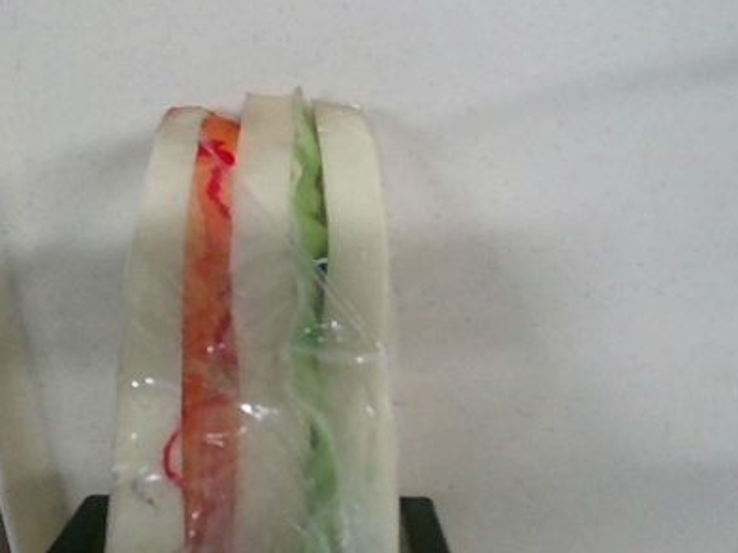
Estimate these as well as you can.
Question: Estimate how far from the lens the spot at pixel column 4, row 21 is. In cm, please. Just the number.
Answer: 16.7

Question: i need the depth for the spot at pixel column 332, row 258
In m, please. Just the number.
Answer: 0.131

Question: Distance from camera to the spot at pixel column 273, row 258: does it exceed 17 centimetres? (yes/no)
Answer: no

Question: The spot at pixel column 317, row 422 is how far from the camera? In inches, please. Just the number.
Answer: 4.9

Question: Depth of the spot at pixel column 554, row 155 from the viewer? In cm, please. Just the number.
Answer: 16.7

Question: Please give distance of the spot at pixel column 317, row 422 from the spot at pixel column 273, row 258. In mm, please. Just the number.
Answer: 30

